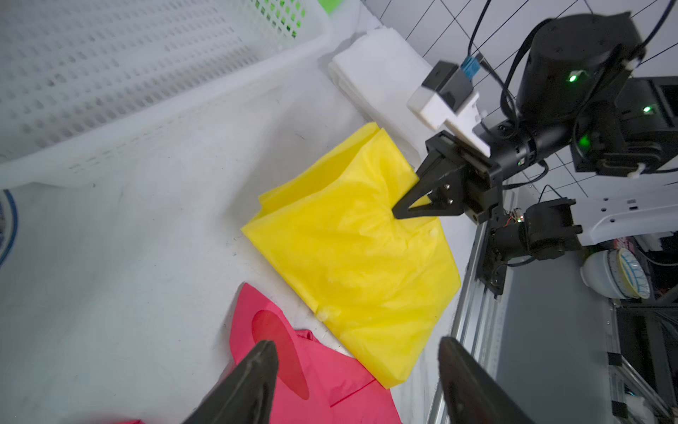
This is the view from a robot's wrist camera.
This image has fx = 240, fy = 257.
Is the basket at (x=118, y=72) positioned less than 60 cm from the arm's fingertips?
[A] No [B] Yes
B
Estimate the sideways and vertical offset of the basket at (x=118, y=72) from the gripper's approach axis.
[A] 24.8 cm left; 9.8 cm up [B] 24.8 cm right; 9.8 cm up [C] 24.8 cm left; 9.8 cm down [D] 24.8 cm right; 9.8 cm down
A
